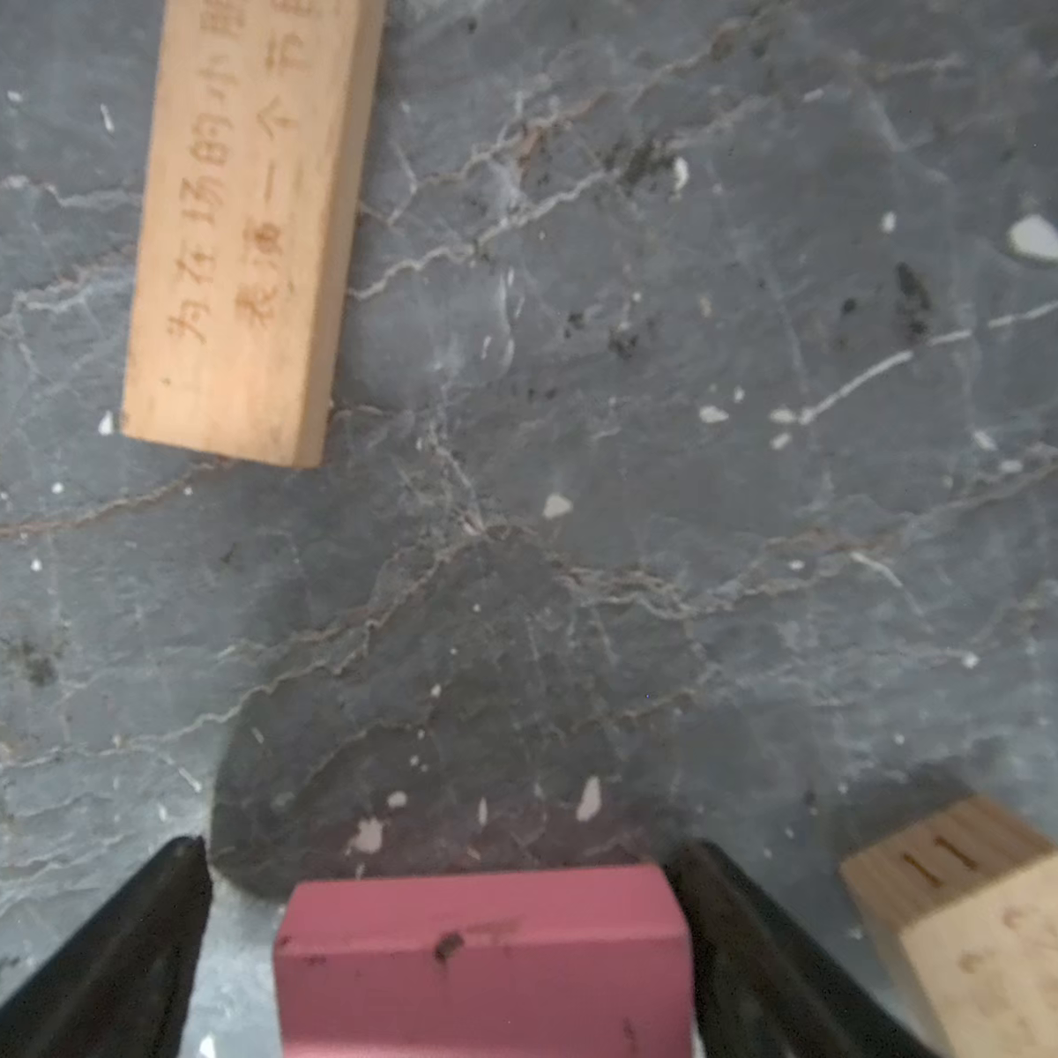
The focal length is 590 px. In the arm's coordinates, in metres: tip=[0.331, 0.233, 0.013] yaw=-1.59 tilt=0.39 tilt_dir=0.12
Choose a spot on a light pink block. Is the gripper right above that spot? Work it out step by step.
Light pink block: pixel (482, 951)
Where the gripper would land: (453, 867)
Error right in the picture ≈ 0.005 m
Error up in the picture ≈ -0.001 m
Picture right, in the arm's axes = (cos(yaw), sin(yaw)) = (cos(-1.59), sin(-1.59)) = (-0.019, -1.000)
Picture up, in the arm's axes = (-sin(yaw), cos(yaw)) = (1.000, -0.019)
Move = error right * picture right + error up * picture up = 0.005 * (-0.019, -1.000) + (-0.001) * (1.000, -0.019) = (-0.001, -0.005) m
Target = tip + move = (0.331, 0.233) + (-0.001, -0.005) = (0.330, 0.228) m
Distance to move = sqrt((-0.001)^2 + (-0.005)^2) = 0.005 m
Lined up (within 0.02 m)? 0.005 < 0.02, so yes
